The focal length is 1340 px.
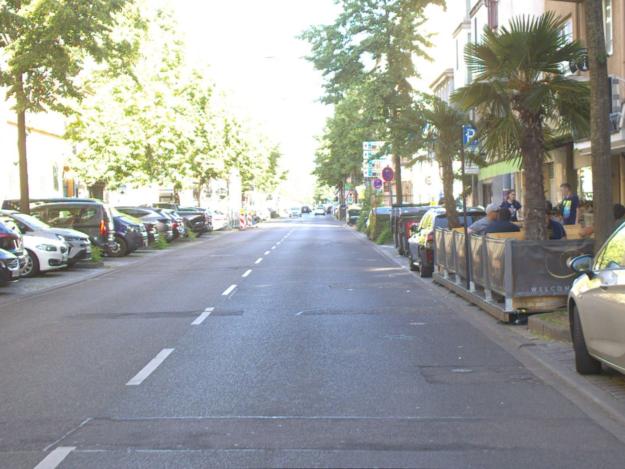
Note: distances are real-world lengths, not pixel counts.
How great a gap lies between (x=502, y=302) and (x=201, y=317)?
4.05 metres

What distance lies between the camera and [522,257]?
651 inches

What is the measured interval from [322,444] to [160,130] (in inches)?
2171

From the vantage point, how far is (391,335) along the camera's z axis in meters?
15.5

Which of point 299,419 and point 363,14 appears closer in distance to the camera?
point 299,419

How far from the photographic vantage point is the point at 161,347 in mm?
14365

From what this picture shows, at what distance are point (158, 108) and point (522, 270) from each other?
46971mm

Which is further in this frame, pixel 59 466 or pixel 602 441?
pixel 602 441

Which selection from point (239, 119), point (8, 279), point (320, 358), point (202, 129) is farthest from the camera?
point (239, 119)

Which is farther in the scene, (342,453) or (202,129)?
(202,129)

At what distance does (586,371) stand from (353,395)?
2.55 m

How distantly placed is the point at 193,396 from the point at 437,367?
9.33ft

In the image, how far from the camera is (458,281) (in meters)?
23.7

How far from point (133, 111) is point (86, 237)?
2845cm

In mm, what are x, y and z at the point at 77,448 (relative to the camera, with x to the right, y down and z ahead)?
(-1460, 1321, 8331)

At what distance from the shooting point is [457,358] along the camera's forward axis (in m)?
13.1

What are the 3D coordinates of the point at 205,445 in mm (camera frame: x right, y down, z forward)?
(-670, 1317, 8429)

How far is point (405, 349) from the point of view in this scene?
14.1 metres

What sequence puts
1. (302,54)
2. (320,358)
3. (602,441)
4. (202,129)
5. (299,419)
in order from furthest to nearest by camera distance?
(202,129) → (302,54) → (320,358) → (299,419) → (602,441)

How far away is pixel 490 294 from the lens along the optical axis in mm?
19283

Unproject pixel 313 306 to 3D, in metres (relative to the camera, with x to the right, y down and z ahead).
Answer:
(0.01, 1.04, 19.60)

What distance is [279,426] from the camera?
30.3 feet

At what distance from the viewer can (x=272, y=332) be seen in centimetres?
1583
